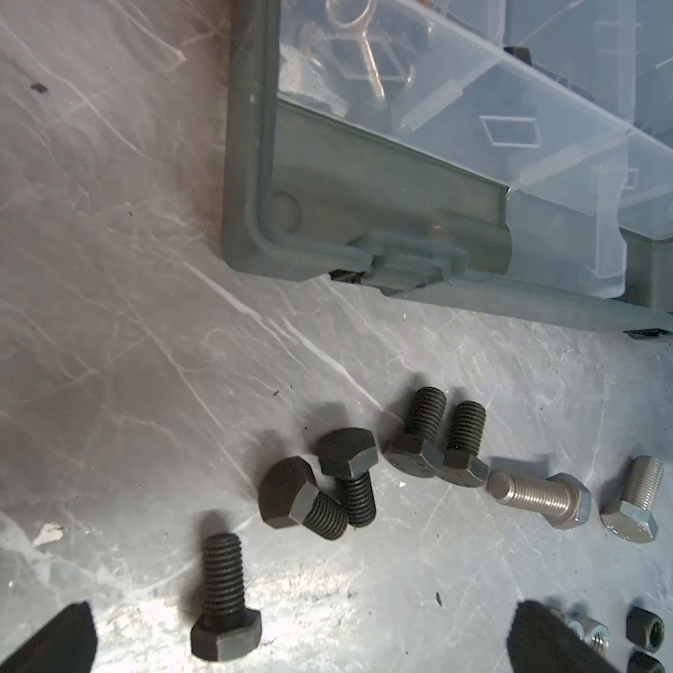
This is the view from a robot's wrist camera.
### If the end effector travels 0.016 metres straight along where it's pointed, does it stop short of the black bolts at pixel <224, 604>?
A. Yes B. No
A

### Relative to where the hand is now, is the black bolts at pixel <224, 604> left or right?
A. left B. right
A

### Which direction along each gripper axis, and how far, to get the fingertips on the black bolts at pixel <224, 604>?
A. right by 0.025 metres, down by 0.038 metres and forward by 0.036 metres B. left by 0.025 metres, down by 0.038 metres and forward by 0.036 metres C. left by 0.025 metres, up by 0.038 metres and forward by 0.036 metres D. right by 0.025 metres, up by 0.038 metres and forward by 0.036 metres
B

